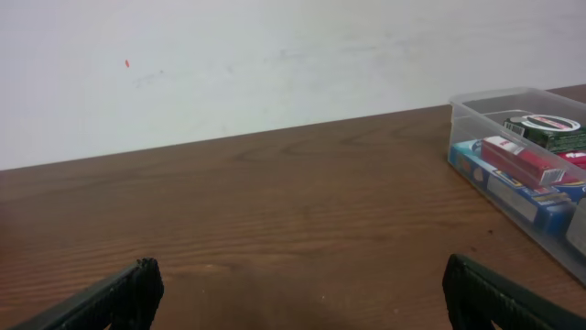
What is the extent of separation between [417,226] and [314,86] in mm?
353

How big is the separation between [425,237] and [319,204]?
13.6 cm

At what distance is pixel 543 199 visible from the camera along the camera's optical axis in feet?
1.024

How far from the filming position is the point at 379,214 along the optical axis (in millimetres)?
372

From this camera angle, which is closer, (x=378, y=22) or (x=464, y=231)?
(x=464, y=231)

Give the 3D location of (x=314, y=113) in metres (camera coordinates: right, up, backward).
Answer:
(0.042, 0.110, -0.622)

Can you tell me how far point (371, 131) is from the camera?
0.577 metres

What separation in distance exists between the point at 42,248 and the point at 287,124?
442 millimetres

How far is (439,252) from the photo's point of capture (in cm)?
31.1

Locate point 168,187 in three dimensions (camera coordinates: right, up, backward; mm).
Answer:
(-203, -34, -477)

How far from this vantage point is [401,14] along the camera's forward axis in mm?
548

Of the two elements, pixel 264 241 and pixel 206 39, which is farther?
pixel 206 39

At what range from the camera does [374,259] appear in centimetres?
31.1

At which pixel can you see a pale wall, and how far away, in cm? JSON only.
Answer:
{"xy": [276, 55], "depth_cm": 55.5}

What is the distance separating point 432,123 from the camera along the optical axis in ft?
1.911

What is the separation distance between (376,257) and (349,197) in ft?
0.354

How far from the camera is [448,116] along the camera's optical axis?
23.67 inches

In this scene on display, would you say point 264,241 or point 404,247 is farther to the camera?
point 264,241
